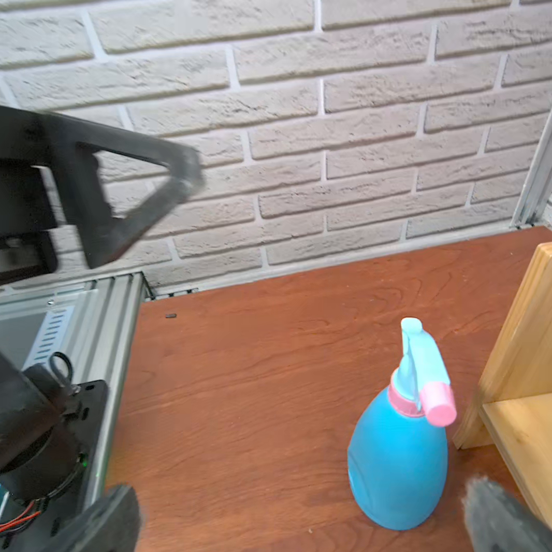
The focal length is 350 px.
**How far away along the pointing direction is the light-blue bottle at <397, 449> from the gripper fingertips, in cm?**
11.8

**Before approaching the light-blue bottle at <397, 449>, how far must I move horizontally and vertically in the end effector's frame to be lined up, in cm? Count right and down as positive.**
6.4, 10.9

